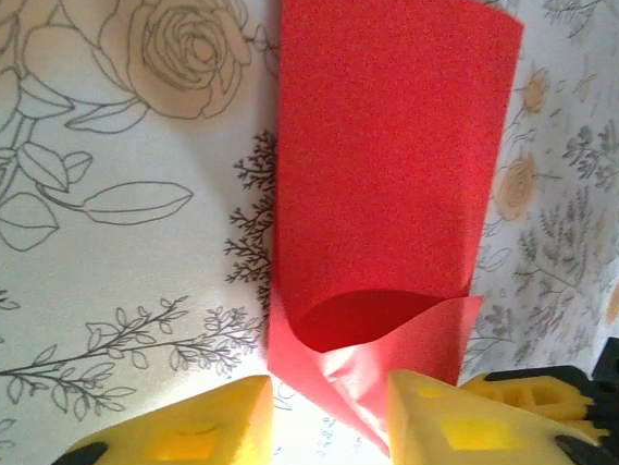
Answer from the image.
In this image, is point (289, 5) over 0.039 m away from the camera? Yes or no?

Yes.

distance from camera to point (77, 246)? Tell me briefly.

0.078 m, roughly.

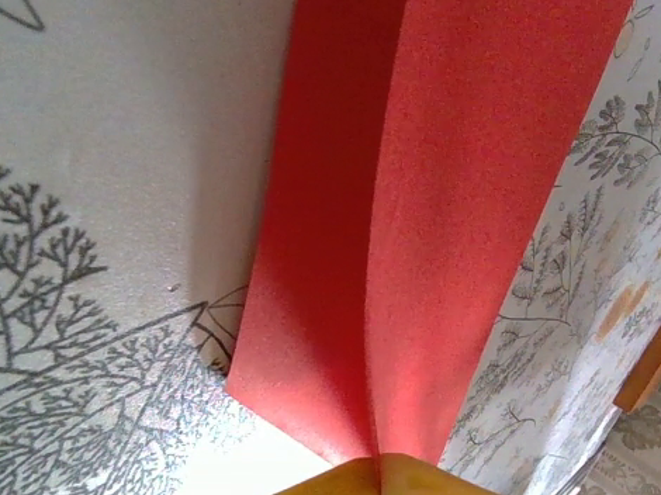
In this image, is point (512, 490) over 0.8 m away from the camera? Yes or no?

No.

distance from camera to point (585, 130)? Tell me briefly.

0.149 m, roughly.

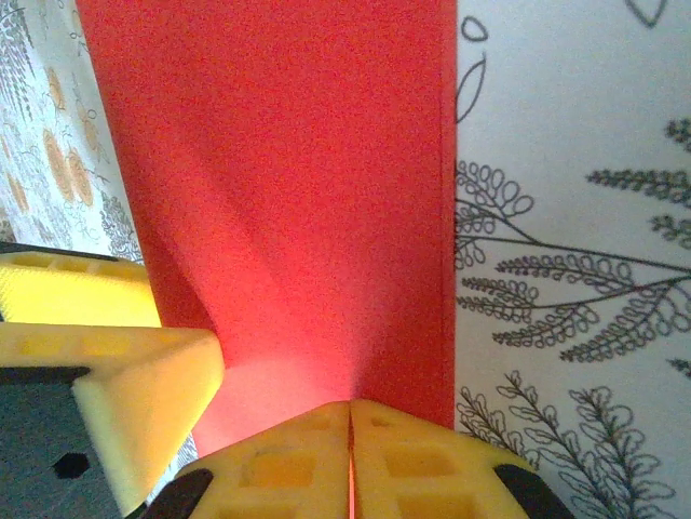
In this image, is point (218, 431) over 0.33 m away from the camera? Yes or no?

No.

distance from camera to point (125, 480)? Tell me briefly.

0.088 m, roughly.

